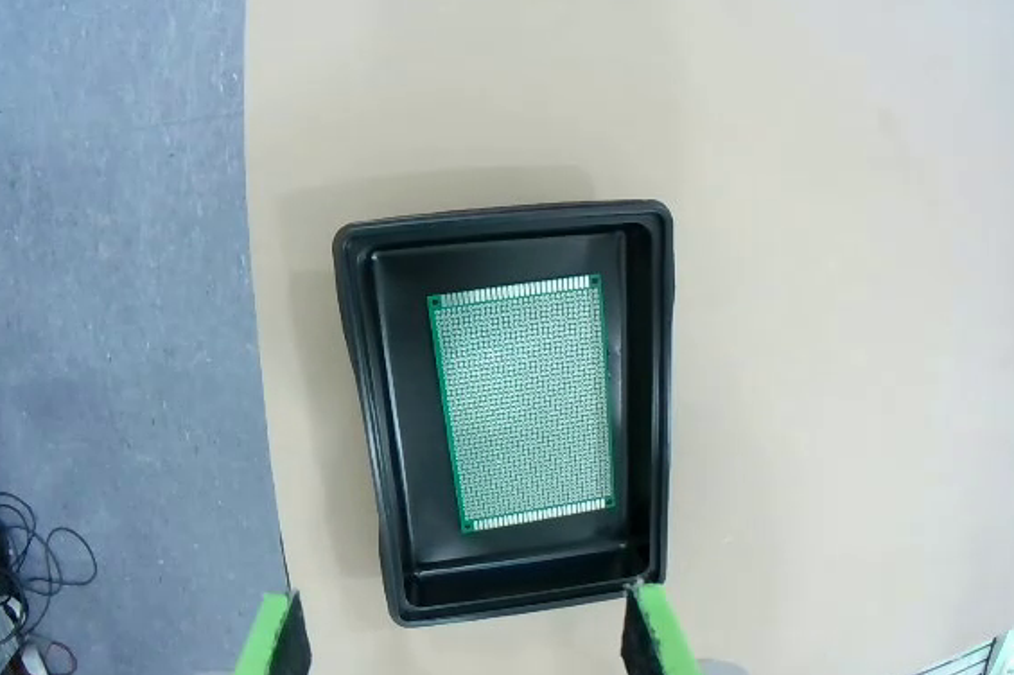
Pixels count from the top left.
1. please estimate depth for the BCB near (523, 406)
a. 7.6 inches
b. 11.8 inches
b
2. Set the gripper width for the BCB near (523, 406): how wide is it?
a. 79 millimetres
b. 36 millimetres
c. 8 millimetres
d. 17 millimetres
a
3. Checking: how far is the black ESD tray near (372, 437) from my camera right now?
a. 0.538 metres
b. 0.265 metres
b
